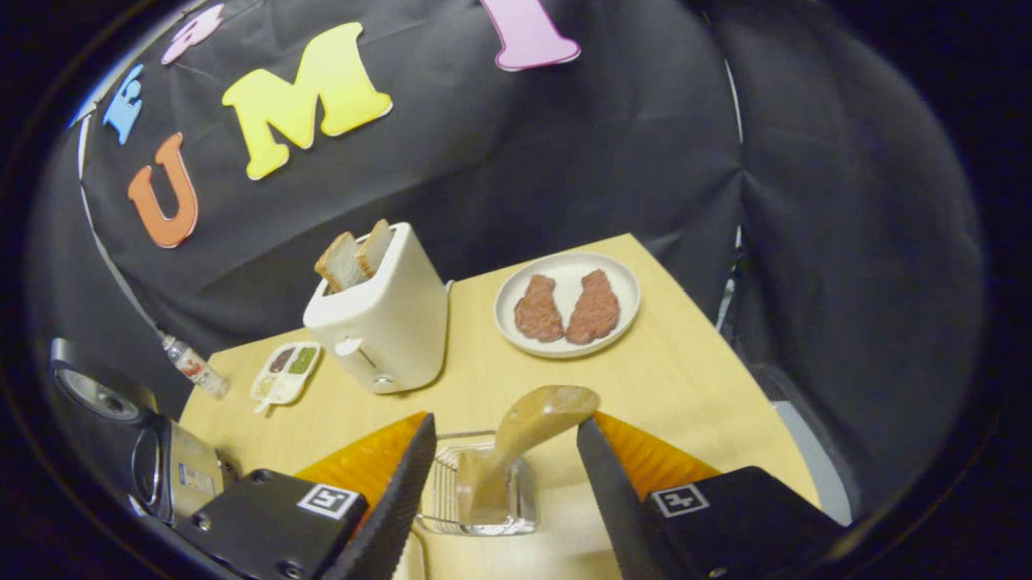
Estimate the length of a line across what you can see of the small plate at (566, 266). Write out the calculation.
True size ≈ 20.1 cm
Edges: (496, 323), (639, 287)
Size in the image = √((639 - 496)² + (323 - 287)²) = 147 px
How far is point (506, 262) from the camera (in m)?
0.71
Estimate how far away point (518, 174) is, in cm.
59.4
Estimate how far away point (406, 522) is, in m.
0.08
